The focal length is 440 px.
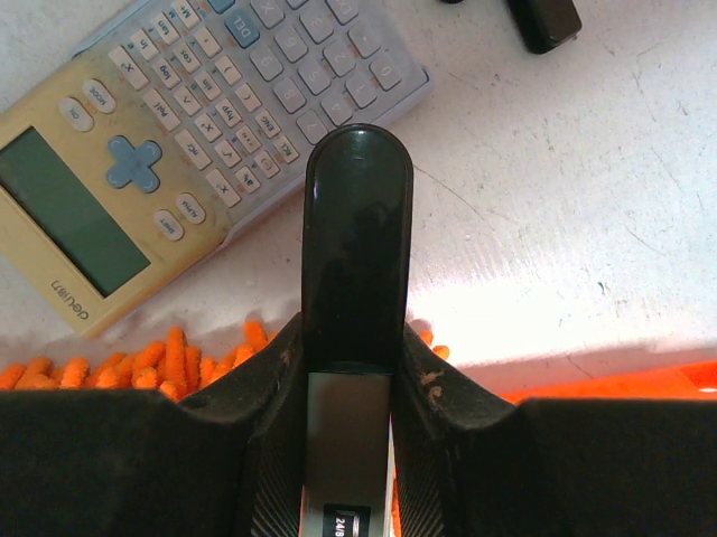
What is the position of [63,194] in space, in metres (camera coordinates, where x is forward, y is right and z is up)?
(0.154, -0.103, 0.028)

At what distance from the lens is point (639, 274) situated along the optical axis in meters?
0.196

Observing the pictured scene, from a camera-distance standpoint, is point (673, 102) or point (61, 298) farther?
point (673, 102)

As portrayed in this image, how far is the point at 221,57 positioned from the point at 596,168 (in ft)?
0.502

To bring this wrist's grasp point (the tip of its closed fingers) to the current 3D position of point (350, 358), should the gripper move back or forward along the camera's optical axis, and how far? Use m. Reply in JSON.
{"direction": "back", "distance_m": 0.032}

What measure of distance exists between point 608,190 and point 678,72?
5.3 centimetres

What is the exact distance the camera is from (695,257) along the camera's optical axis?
7.75 inches

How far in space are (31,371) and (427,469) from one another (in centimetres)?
17.0

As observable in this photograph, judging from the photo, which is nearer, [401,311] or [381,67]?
[401,311]

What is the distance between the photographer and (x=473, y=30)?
169 mm

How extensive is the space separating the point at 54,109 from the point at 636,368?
0.260 metres

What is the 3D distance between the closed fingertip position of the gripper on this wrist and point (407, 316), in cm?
4.7

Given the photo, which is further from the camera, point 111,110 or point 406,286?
point 111,110

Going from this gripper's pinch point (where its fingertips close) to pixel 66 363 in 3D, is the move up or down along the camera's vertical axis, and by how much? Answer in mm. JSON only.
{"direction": "down", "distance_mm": 20}

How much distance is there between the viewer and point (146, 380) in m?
0.161

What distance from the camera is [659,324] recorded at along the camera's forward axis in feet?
0.664

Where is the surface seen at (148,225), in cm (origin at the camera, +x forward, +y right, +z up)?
(15.8, -7.5, 1.7)

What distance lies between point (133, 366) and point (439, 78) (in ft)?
0.531

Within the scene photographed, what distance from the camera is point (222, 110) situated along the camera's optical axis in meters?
0.150

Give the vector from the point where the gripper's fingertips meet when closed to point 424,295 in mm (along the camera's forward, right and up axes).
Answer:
(40, 30, 8)

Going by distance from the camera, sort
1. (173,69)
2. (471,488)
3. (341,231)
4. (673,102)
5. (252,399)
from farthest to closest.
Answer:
(673,102) → (173,69) → (341,231) → (252,399) → (471,488)

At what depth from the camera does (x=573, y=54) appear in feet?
0.571

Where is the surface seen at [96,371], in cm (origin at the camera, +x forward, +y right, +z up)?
(17.1, -10.1, -3.8)

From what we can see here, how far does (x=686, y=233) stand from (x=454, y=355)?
0.380 ft

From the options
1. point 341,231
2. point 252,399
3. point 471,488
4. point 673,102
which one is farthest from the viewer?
point 673,102

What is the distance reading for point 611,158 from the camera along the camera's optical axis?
0.184 metres

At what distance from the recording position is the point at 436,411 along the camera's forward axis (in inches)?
2.92
